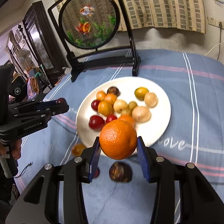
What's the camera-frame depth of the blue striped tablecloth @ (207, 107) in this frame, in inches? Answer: Roughly 7.8 inches.
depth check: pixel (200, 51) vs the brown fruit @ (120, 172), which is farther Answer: Pixel (200, 51).
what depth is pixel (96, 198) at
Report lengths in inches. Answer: Roughly 6.8 inches.
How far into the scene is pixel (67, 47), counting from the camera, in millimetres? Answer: Roughly 447 millimetres.
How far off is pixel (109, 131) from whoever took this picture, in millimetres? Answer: Roughly 102 millimetres.
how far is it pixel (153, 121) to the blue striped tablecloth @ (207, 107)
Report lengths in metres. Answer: Roughly 0.164 metres.
